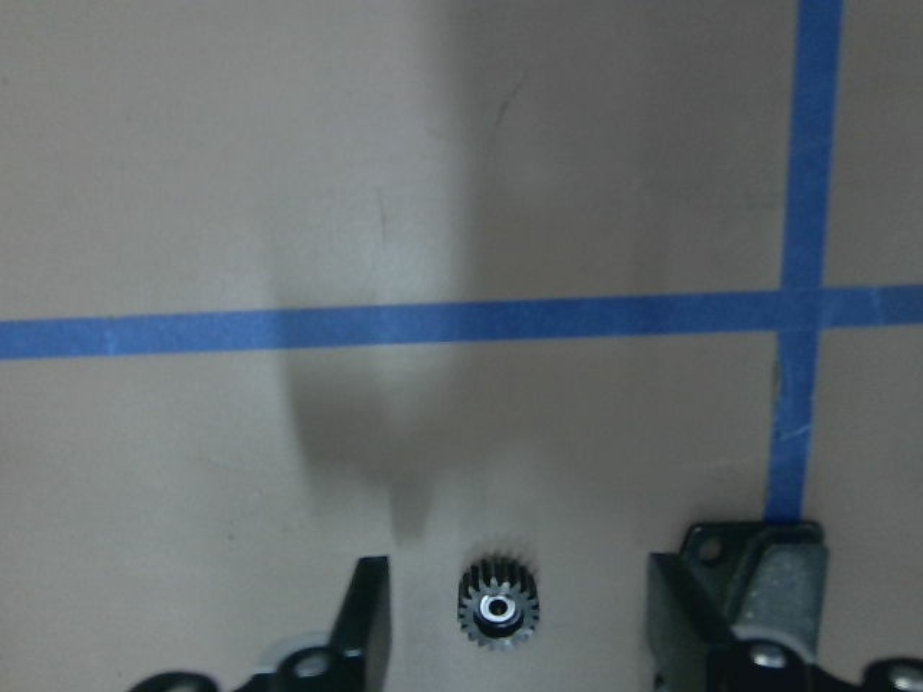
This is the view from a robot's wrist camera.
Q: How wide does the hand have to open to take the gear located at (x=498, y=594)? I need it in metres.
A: 0.02m.
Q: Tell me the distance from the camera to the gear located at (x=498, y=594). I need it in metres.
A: 0.18m.
